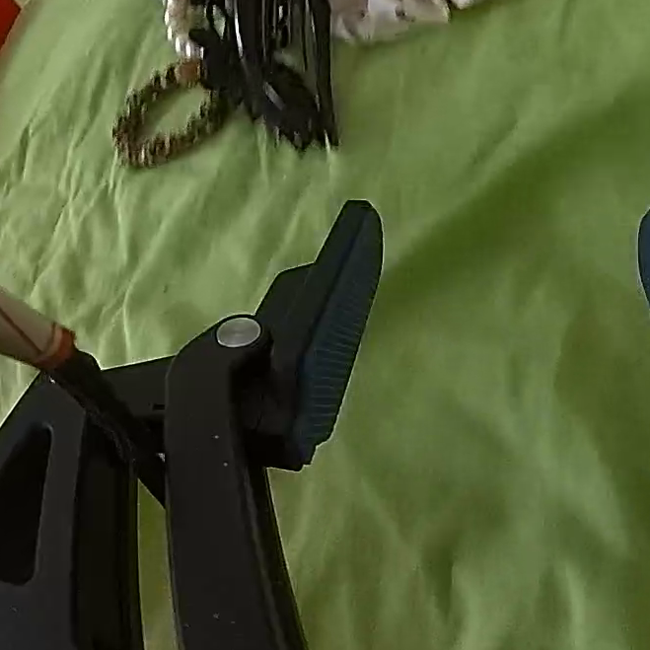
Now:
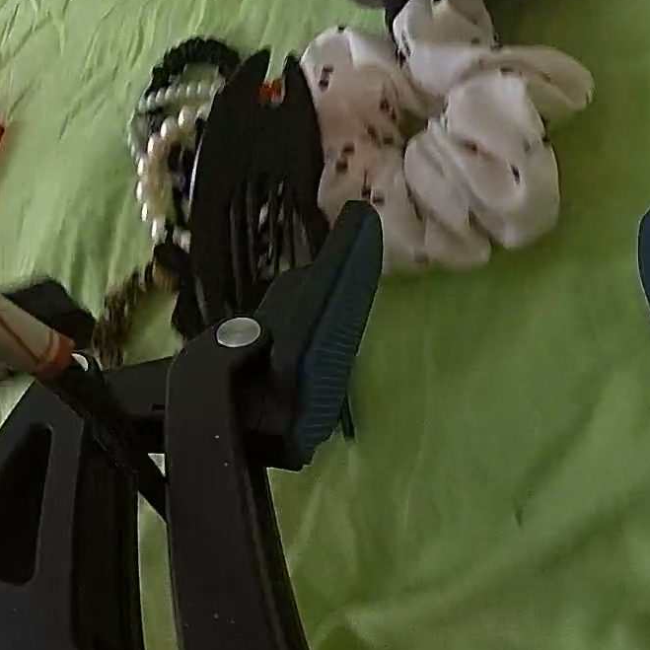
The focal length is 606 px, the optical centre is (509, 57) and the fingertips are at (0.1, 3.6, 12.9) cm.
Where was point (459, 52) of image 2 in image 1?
out of view
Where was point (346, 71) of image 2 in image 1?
out of view
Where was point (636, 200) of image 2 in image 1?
out of view
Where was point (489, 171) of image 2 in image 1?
out of view
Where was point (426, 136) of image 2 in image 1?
out of view
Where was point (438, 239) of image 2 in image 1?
[412, 1]
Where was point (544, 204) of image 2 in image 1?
out of view
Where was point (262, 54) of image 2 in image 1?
out of view
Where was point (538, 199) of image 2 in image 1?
out of view
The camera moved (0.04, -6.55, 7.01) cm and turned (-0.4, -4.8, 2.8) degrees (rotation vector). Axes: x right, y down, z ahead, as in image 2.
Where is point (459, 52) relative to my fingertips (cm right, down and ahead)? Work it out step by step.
Same point in image 1: out of view, so can't triangulate
Depth by eye ≈ 15.4 cm
Right of the camera = (x - centre x) * depth / focal length = (459 - 509) * 15.4 / 606 = -1.3 cm
Down from the camera = (y - centre y) * depth / focal length = (52 - 57) * 15.4 / 606 = -0.1 cm
Offset = (right, down, depth) - fingertips = (-1.3, -0.1, 15.4) - (0.1, 3.6, 12.9) = (-1.4, -3.7, 2.5) cm
Between the fingers? no
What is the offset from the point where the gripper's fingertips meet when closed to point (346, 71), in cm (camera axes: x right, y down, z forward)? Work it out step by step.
Same point in image 1: out of view, so can't triangulate
Depth by eye ≈ 17.6 cm
Right of the camera ≈ -4.9 cm
Down from the camera ≈ 0.4 cm
Offset = (right, down, depth) - fingertips = (-4.9, 0.4, 17.6) - (0.1, 3.6, 12.9) = (-5.0, -3.2, 4.7) cm
Between the fingers? no
